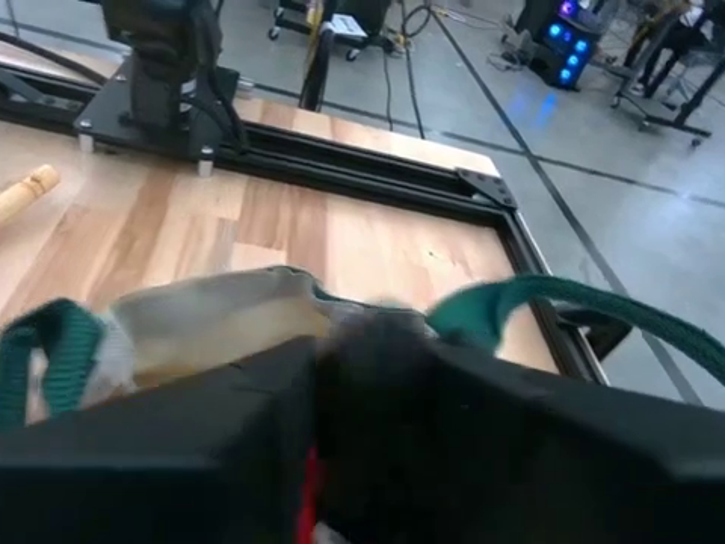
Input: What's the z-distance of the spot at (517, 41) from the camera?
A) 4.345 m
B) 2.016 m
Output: A
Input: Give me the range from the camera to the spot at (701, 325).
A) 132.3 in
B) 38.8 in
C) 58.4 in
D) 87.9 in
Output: D
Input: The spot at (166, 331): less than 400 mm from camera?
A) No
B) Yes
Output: B
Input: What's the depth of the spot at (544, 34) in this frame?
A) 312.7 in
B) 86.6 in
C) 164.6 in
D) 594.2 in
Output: C
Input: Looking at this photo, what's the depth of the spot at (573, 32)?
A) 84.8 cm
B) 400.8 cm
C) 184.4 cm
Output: B
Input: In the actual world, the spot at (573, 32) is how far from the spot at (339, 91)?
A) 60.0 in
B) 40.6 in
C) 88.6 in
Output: C
